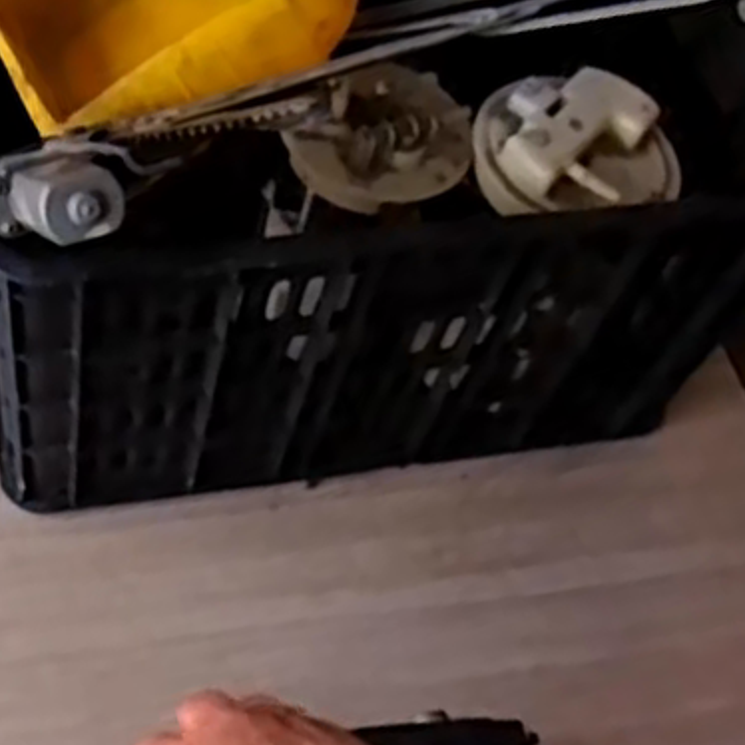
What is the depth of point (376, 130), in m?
0.720
